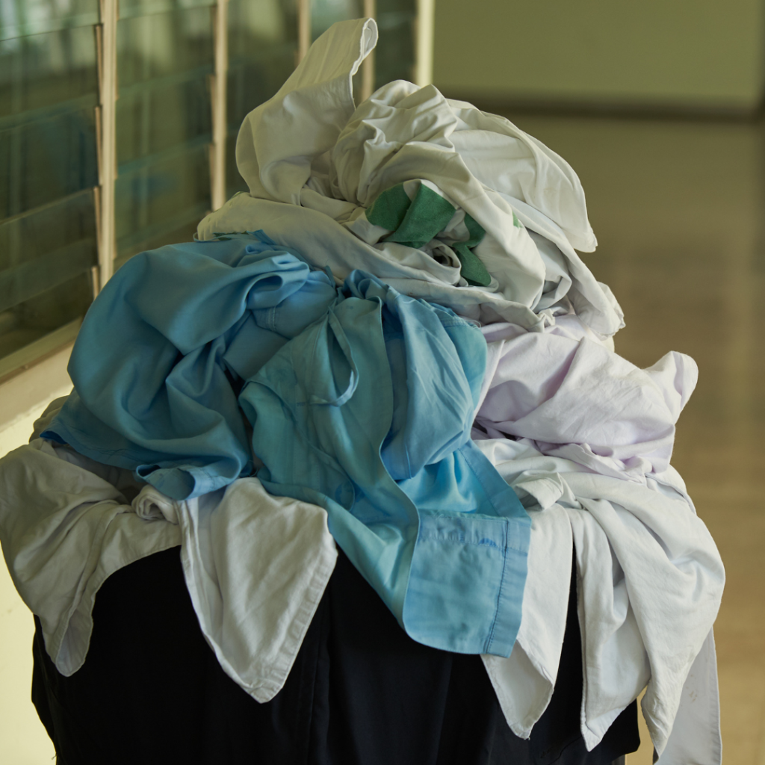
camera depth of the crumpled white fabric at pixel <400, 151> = 1.68 metres
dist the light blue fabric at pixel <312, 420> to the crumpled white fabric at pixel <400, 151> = 0.38 metres
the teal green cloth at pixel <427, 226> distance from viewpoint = 1.66 metres
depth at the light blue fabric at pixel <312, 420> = 1.54 metres
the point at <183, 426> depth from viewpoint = 1.56 metres
